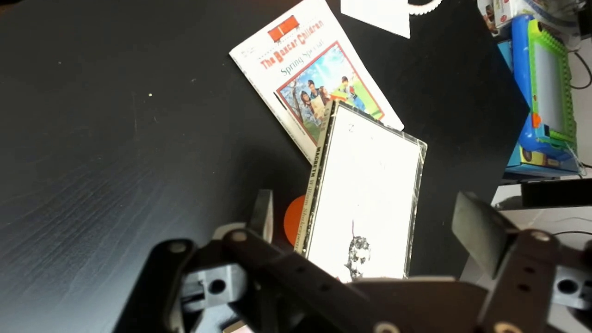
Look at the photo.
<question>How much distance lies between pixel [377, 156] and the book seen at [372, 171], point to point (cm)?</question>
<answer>1.5 centimetres</answer>
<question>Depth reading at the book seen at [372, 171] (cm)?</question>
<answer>28.1 centimetres</answer>
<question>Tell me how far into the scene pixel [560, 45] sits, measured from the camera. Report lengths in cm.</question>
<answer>87.9 centimetres</answer>
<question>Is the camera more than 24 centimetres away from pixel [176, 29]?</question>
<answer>yes</answer>
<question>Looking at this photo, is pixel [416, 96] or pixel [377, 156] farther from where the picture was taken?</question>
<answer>pixel [416, 96]</answer>
